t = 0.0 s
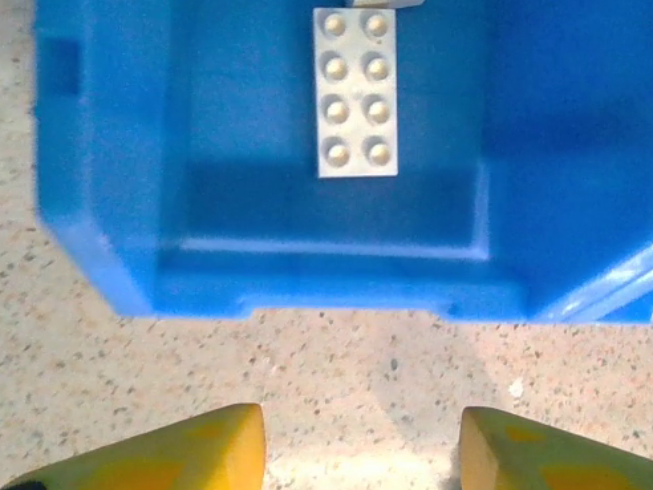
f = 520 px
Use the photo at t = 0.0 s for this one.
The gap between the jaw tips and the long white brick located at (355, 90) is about 14.1cm.
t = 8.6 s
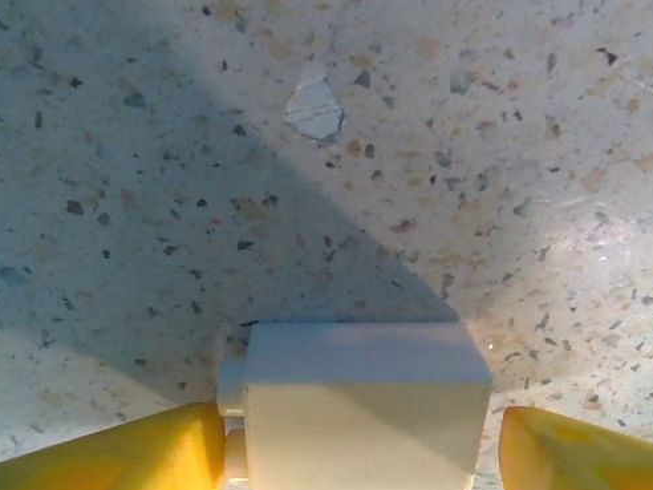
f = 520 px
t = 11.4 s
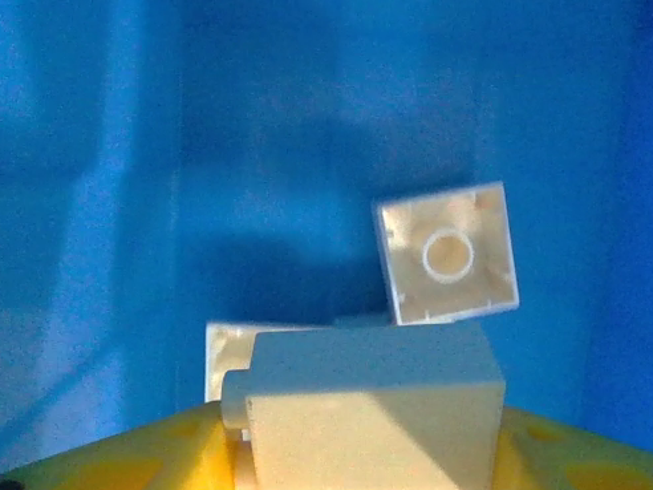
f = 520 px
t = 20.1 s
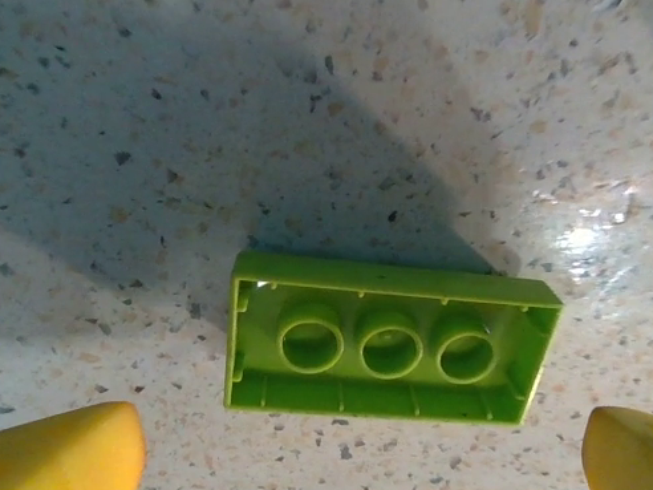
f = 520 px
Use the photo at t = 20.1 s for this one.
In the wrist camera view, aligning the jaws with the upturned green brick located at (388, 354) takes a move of 0.5cm right and 0.3cm up.
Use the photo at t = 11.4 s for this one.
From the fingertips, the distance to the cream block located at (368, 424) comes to 1.3cm.
